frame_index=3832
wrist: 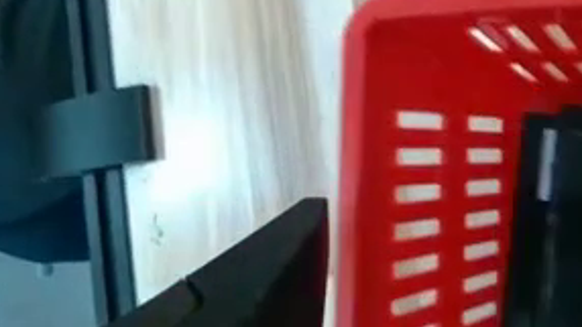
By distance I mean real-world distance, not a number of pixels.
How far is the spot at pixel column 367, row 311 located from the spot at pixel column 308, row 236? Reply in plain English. Just about 0.027 m.
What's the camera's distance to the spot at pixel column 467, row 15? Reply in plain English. Estimated at 0.097 m.
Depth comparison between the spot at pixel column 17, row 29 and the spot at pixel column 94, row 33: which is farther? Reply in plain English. The spot at pixel column 17, row 29 sits farther back.
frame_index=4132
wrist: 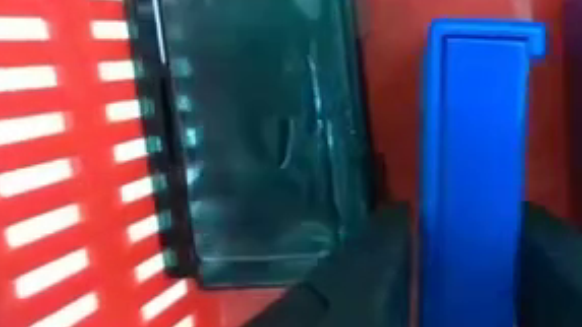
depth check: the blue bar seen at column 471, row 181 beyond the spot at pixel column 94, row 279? Nope
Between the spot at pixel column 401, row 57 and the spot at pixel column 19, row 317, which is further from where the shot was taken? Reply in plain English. The spot at pixel column 401, row 57 is deeper.
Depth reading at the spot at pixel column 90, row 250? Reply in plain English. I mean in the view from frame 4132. Roughly 0.113 m from the viewpoint.
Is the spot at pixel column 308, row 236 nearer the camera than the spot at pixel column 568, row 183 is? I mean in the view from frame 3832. Yep
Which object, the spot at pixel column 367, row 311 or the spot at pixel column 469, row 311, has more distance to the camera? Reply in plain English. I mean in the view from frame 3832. Probably the spot at pixel column 469, row 311.
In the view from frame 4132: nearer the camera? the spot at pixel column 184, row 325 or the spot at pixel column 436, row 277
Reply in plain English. The spot at pixel column 436, row 277 sits closer.
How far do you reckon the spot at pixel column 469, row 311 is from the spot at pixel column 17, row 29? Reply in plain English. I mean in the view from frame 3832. About 0.557 m, straight-line.
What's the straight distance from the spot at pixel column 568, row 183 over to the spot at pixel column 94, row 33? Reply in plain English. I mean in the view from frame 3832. They're about 0.179 m apart.
